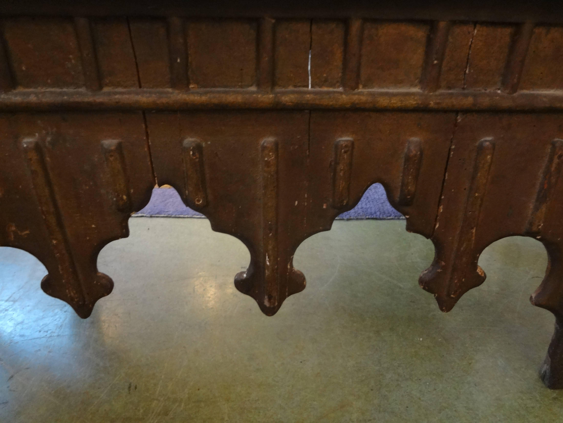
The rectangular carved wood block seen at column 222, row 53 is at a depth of 68.7 cm.
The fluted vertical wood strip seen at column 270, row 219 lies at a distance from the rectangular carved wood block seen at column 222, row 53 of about 23.9 cm.
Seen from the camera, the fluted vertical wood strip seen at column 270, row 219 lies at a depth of 78.2 cm.
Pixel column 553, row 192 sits 77.7 cm from the camera.
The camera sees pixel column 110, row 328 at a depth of 109.3 cm.
